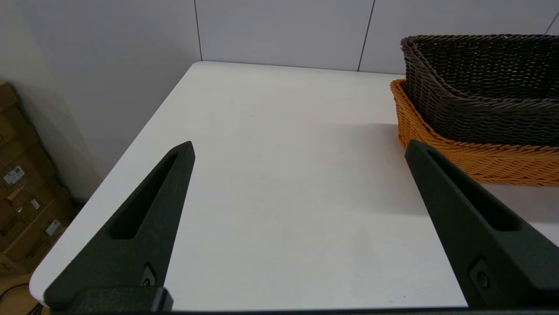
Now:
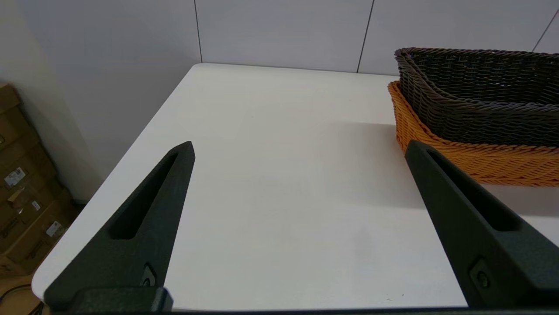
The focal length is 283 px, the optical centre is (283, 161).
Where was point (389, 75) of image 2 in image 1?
[391, 74]
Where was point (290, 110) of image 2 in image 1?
[291, 108]
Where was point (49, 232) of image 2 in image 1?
[48, 230]
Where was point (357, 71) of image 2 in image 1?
[358, 69]
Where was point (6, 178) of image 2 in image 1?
[5, 177]
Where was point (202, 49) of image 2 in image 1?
[202, 47]
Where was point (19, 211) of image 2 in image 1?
[18, 210]
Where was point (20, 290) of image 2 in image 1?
[19, 289]
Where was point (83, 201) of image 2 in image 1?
[82, 199]
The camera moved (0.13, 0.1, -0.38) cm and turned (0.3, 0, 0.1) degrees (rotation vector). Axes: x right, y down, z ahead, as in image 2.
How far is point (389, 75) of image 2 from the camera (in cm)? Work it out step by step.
In image 1: (391, 74)
Lens distortion: small
With the camera's turn undone = (391, 74) rotated by (-0.3, 0, -0.1) degrees = (391, 75)
Disparity in x = 391 - 389 = 2 px, too small to triangulate
Depth: about 71.4 cm
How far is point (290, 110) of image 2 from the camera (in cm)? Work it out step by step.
In image 1: (291, 108)
Lens distortion: small
With the camera's turn undone = (291, 108) rotated by (-0.3, 0, -0.1) degrees = (291, 110)
Disparity in x = 291 - 290 = 1 px, too small to triangulate
Depth: about 55.3 cm
